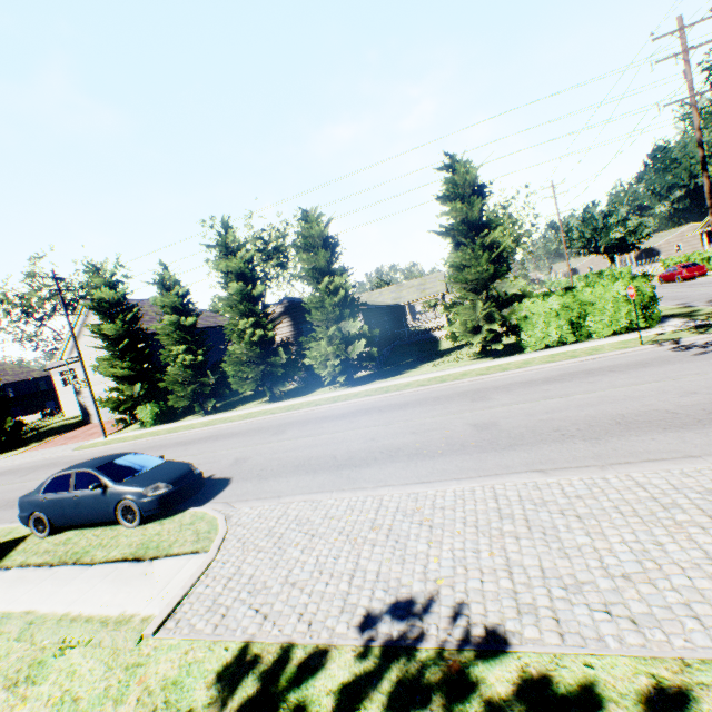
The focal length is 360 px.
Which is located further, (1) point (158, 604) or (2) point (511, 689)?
(1) point (158, 604)

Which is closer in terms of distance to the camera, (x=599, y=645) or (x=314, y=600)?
(x=599, y=645)

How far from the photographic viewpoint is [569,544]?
183 inches

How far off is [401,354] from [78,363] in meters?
37.6

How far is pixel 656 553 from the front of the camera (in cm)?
418

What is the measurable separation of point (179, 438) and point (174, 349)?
7959 millimetres

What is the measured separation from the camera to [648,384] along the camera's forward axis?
31.8ft

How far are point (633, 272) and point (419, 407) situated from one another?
214 feet

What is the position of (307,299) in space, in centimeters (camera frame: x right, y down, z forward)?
(-274, -318, 2017)

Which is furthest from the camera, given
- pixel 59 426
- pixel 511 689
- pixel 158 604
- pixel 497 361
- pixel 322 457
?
pixel 59 426

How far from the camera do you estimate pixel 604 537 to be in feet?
15.1

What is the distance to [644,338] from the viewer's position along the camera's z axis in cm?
1455

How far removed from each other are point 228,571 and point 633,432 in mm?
8152

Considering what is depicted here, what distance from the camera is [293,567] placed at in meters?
5.61

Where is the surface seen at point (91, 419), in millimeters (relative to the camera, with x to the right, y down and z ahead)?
(-26046, 6306, 35094)

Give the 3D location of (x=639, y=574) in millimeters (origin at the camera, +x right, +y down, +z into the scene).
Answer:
(3164, 2443, 3979)

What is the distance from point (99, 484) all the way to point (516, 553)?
9.28 metres

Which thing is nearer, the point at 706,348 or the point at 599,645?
the point at 599,645

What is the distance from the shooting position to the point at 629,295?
13.6 metres

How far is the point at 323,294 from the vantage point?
20.2m

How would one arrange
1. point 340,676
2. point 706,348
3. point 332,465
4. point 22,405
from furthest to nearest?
point 22,405 > point 706,348 > point 332,465 > point 340,676

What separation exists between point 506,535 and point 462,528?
0.65 m

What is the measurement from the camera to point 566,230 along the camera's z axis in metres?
63.0
